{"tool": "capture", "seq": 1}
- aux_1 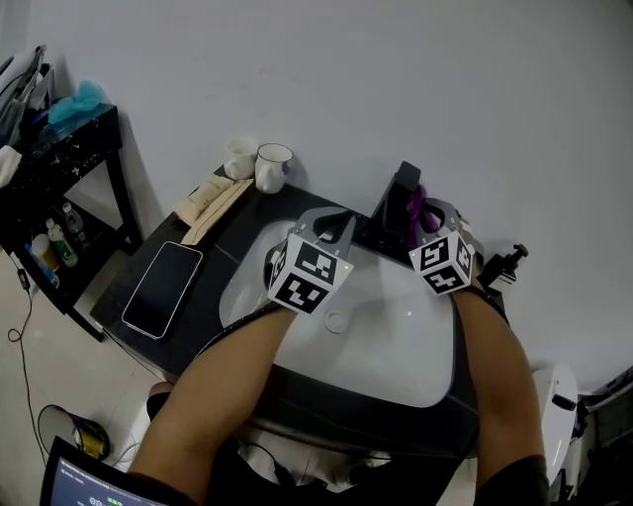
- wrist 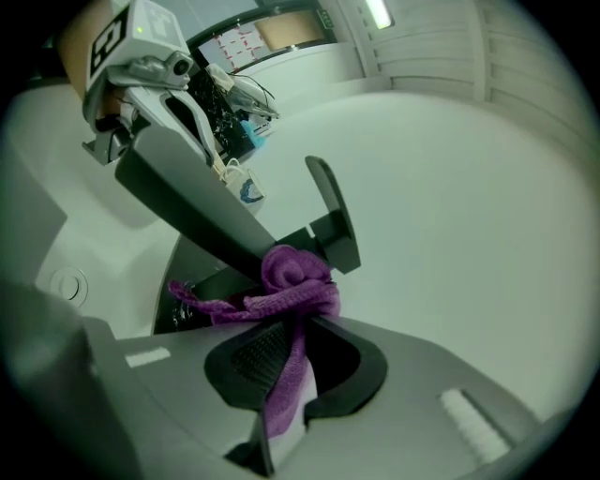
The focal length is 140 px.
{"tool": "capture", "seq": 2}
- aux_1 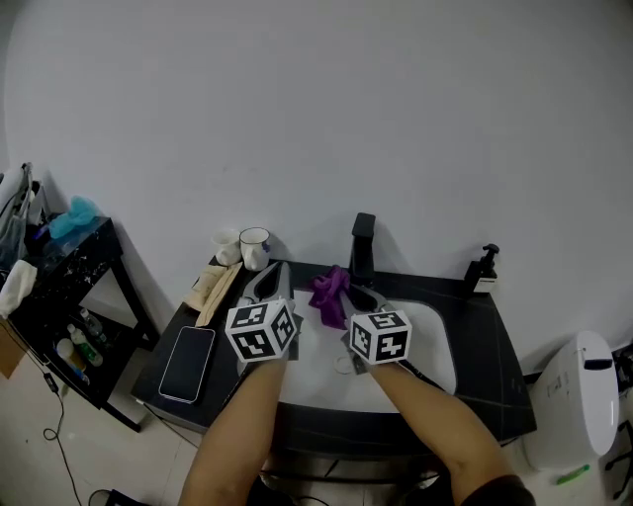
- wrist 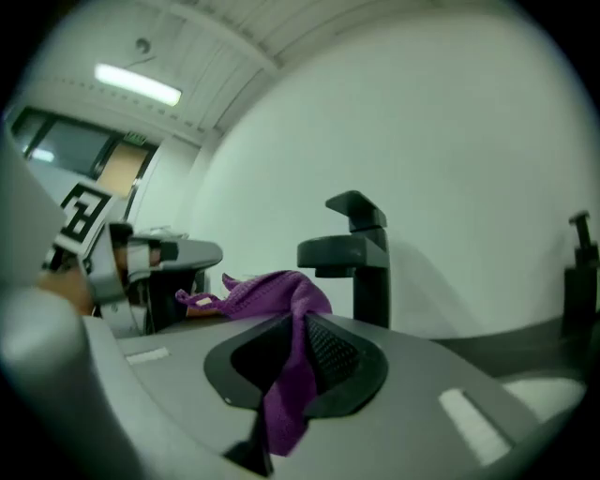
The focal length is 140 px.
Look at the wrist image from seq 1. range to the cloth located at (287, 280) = 100 mm
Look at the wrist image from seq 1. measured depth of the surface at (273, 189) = 344 mm
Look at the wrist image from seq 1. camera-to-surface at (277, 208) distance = 289 mm
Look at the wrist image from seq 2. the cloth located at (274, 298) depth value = 108 mm
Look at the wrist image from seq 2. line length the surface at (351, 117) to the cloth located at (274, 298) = 446 mm
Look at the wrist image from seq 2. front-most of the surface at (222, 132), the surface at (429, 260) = the surface at (429, 260)
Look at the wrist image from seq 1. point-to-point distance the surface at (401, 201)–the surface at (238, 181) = 310 mm
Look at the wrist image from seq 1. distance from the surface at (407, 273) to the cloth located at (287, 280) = 128 mm
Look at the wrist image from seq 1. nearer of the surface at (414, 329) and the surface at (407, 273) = the surface at (414, 329)
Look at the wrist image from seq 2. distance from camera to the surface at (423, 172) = 179 mm
